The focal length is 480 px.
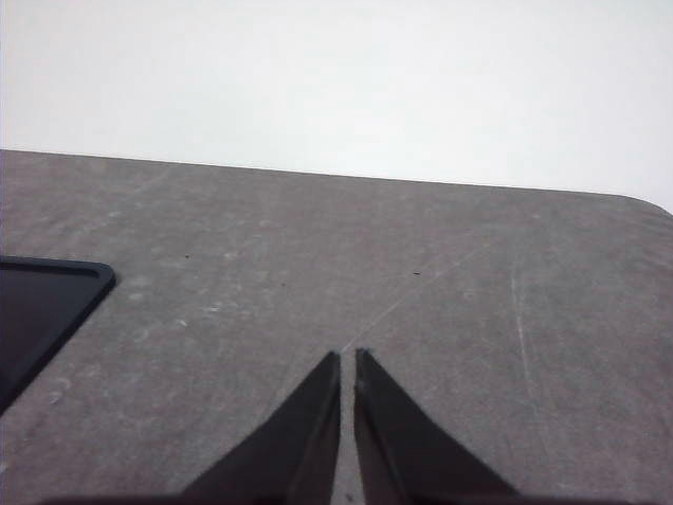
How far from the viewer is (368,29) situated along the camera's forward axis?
0.635 metres

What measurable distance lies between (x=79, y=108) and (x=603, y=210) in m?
0.763

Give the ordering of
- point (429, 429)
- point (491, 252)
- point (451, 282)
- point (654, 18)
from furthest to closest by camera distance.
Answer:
point (654, 18), point (491, 252), point (451, 282), point (429, 429)

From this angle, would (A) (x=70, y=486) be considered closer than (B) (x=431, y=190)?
Yes

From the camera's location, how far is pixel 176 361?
33.8 centimetres

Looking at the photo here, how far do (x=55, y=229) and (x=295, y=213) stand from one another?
0.257m

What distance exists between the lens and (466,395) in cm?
32.4

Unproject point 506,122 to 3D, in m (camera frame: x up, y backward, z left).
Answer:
(0.186, -0.681, -0.243)

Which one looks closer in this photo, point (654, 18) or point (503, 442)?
point (503, 442)

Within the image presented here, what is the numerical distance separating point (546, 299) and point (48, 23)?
2.347 feet

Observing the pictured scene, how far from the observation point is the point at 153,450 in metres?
0.272

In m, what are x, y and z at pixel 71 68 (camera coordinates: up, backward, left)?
(0.258, -0.682, 0.371)

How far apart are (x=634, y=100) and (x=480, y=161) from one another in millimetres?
217

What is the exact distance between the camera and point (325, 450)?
0.088 metres

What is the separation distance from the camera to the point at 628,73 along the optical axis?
0.640m

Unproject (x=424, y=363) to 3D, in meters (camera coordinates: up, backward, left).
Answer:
(-0.082, -0.351, -0.065)

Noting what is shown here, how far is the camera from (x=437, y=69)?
654mm

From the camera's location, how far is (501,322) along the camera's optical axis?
40.5 cm

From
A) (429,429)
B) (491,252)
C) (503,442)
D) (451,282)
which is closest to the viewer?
(429,429)

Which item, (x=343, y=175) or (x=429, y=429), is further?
(x=343, y=175)

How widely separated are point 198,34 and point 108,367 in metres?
0.493

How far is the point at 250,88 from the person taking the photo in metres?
0.680

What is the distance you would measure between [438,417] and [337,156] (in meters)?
0.487
